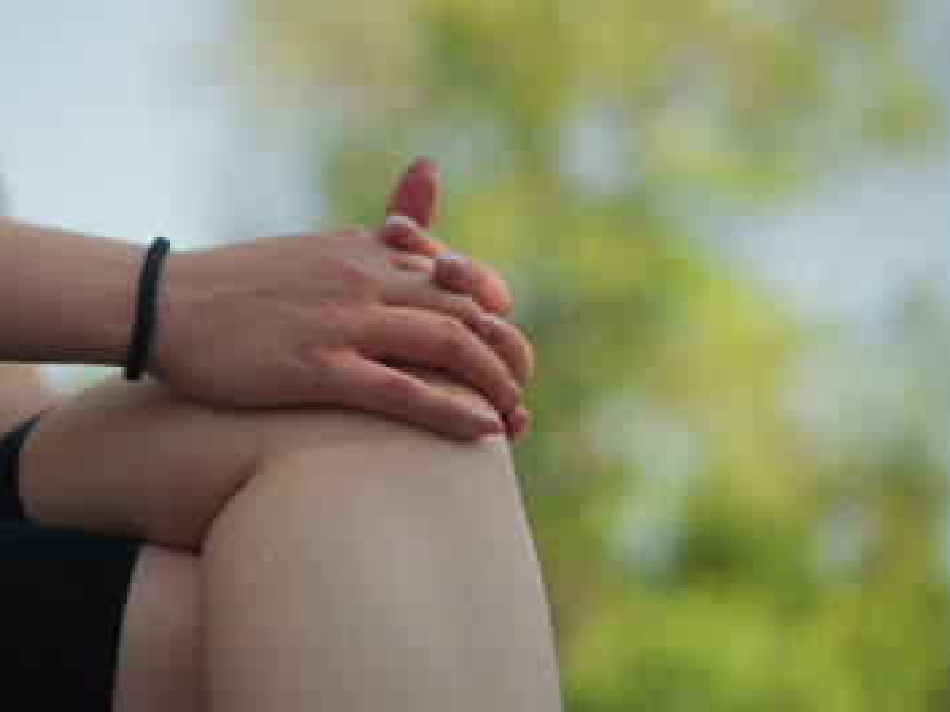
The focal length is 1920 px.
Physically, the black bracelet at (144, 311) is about 6 cm in length.
